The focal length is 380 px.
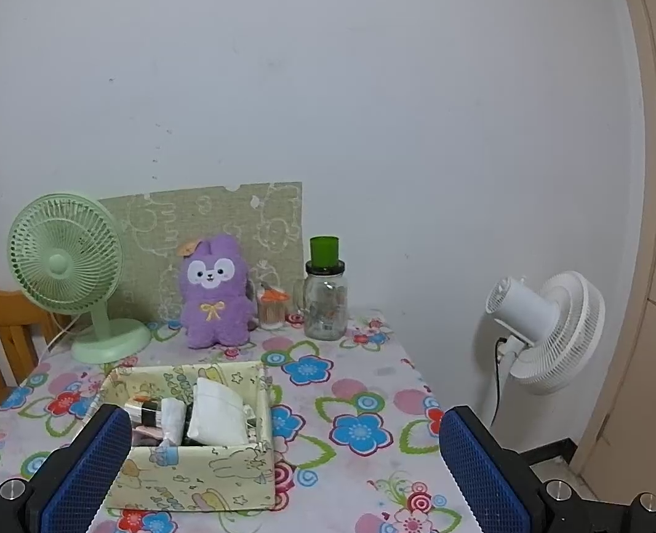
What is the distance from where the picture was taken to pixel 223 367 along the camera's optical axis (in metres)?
0.428

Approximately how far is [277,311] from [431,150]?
18.61 inches

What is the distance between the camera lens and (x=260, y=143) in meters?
0.720

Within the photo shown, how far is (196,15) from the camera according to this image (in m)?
0.615

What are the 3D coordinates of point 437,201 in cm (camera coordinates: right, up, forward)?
(24.4, 14.5, 81.1)

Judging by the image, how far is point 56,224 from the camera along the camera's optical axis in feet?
1.582

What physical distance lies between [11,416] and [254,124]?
69.1 centimetres

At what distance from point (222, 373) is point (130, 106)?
576 mm

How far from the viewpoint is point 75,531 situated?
0.056m

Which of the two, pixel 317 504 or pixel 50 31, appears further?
pixel 50 31

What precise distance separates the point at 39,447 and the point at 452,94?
990 mm

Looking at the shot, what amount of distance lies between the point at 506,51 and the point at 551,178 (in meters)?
0.335

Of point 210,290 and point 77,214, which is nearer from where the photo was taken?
point 77,214

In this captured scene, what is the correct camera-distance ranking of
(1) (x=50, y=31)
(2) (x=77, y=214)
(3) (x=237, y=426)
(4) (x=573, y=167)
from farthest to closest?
(4) (x=573, y=167) → (1) (x=50, y=31) → (2) (x=77, y=214) → (3) (x=237, y=426)

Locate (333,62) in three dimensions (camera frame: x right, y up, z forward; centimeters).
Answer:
(2.2, 41.5, 69.3)

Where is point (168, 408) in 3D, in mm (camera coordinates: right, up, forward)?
(-166, -149, 355)

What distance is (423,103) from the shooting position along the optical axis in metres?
0.745

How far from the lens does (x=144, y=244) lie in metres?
0.732

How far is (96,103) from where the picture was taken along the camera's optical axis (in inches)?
24.72

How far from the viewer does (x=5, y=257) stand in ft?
2.180

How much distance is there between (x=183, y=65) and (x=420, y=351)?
2.751 ft

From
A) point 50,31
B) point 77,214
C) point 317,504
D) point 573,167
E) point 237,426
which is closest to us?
point 317,504

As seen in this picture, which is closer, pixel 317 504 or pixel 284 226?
pixel 317 504
